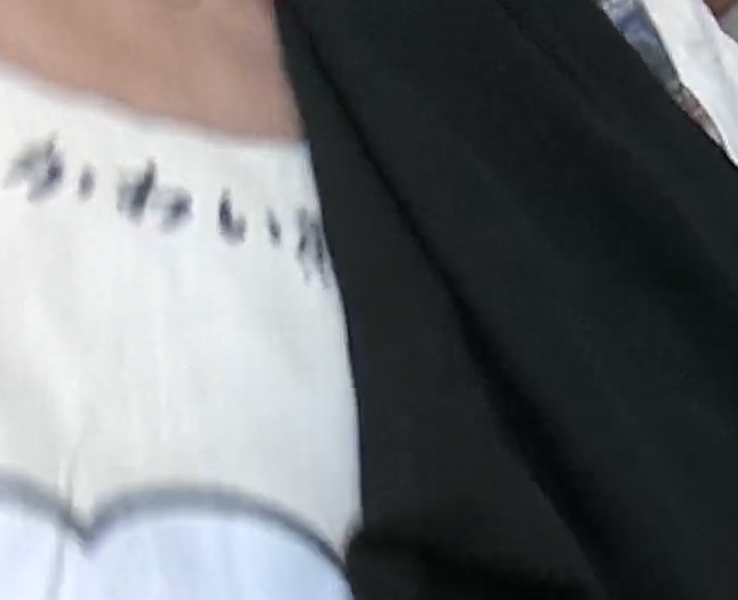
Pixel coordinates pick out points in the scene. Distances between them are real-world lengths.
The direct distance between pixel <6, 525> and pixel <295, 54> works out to 17.3 cm.
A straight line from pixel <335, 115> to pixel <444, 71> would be 5.9 cm long.
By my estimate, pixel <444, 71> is 29.4 cm from the camera.
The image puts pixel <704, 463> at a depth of 27.1 cm.
